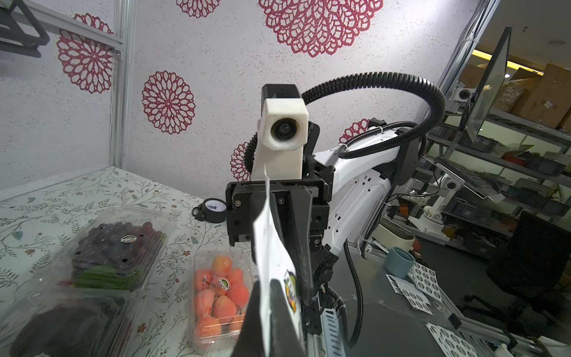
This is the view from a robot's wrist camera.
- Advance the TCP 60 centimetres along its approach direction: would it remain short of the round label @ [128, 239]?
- No
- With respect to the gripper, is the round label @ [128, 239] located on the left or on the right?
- Left
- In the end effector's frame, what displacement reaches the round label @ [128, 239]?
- 27.8 centimetres to the left, 19.0 centimetres down, 23.2 centimetres forward
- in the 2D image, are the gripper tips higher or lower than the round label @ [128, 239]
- Lower
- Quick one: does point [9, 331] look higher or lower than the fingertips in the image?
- Lower
